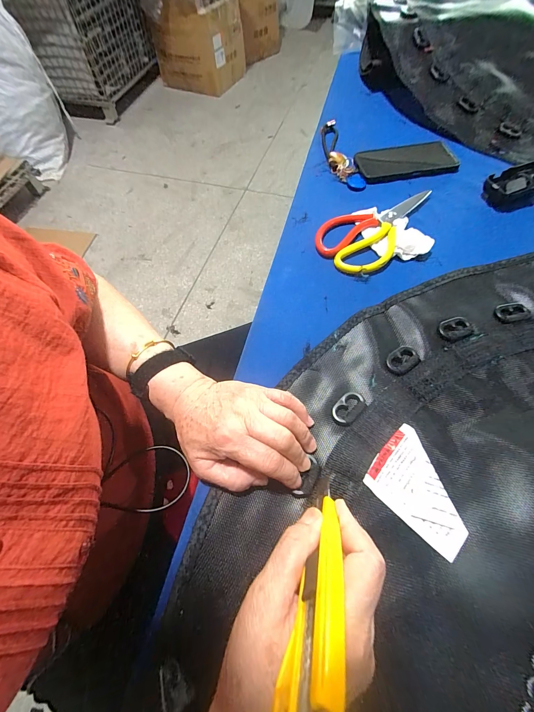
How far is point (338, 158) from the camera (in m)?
0.509
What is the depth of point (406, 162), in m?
0.493
